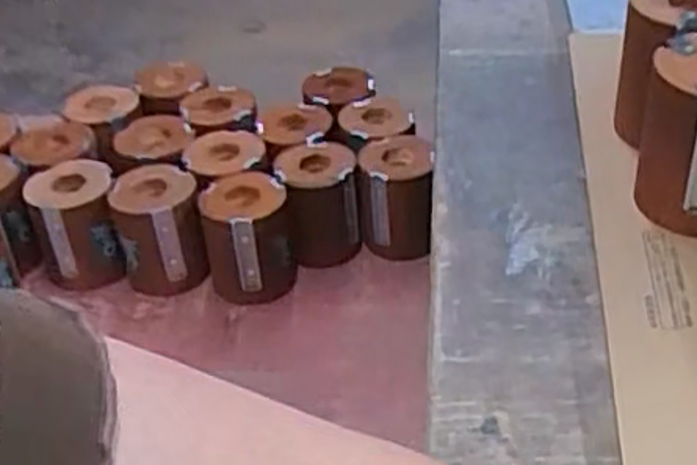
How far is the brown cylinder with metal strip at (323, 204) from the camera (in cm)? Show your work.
Opposite edges: (312, 142), (324, 267)
True span ≈ 12.3 cm
Span in the image = sqrt((324 - 312)^2 + (267 - 142)^2) = 126 px
Focal length ≈ 960 px
Distance = focal length * true span / span in the image = 960 * 12.3 / 126 = 93.7 cm
